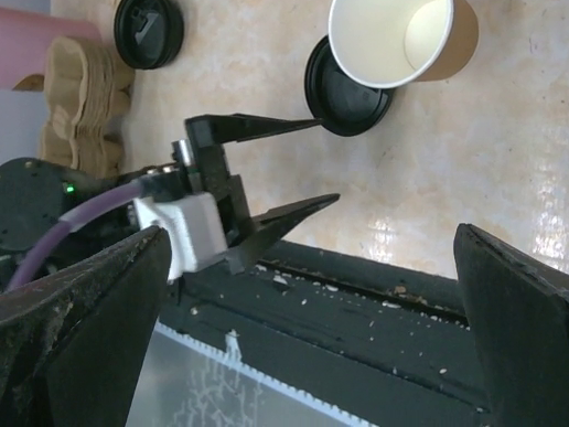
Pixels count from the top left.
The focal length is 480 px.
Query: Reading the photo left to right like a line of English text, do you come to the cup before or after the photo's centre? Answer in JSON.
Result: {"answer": "after"}
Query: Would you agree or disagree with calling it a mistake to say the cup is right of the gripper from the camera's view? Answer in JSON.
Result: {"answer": "disagree"}
